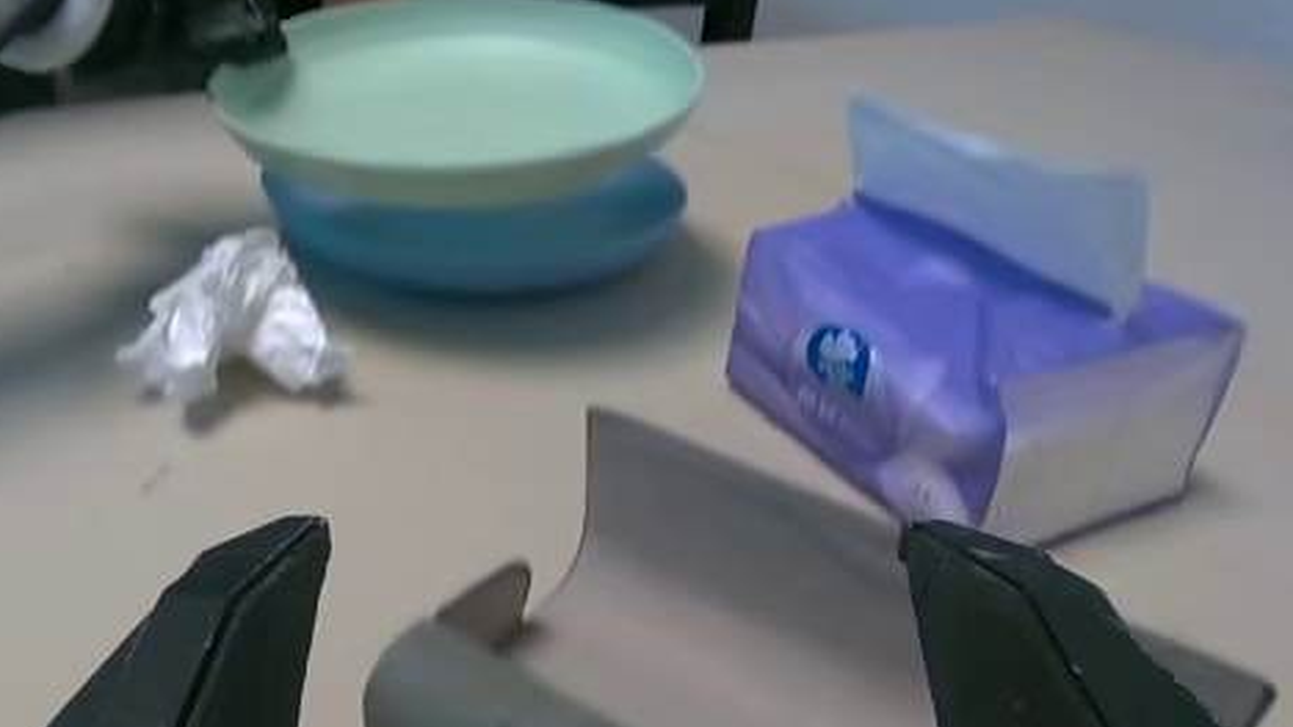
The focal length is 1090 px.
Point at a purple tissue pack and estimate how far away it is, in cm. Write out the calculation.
Position in the image: (957, 335)
Edges: (745, 271), (1220, 401)
Size in pixels = √((1220 − 745)² + (401 − 271)²) = 492 px
Real size ≈ 14.6 cm
Depth = focal length × real size ÷ size in pixels = 1090 × 14.6 ÷ 492 = 32.3 cm
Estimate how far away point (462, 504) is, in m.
0.32
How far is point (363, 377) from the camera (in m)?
0.38
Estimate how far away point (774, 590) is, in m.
0.26
